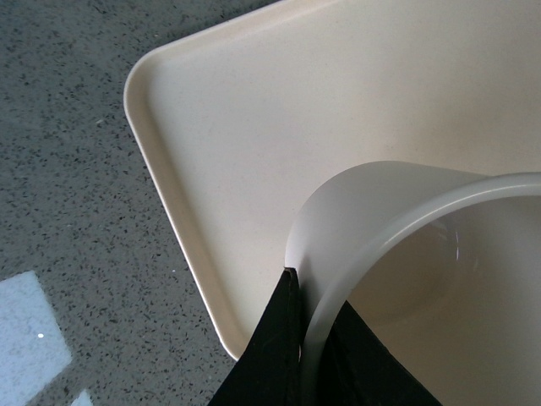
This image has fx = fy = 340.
Seen from the camera, the surface at (203, 128) lies at a depth of 225 mm.
Of the surface at (418, 281) and the surface at (16, 189), the one sitting further away is the surface at (16, 189).
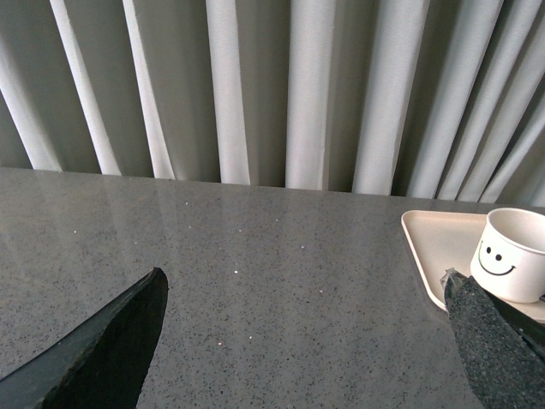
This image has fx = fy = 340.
Seen from the camera, the surface at (296, 108) lies at a depth of 577 mm.
Of the surface at (500, 325) and the surface at (314, 269), the one sitting further away is the surface at (314, 269).
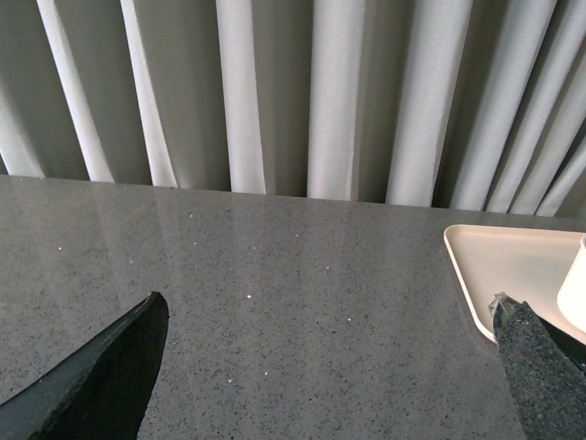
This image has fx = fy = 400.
Seen from the camera, the surface at (514, 230) lies at a depth of 577 mm.
Of the surface at (196, 26) and the surface at (136, 198), the one sitting further away is the surface at (136, 198).
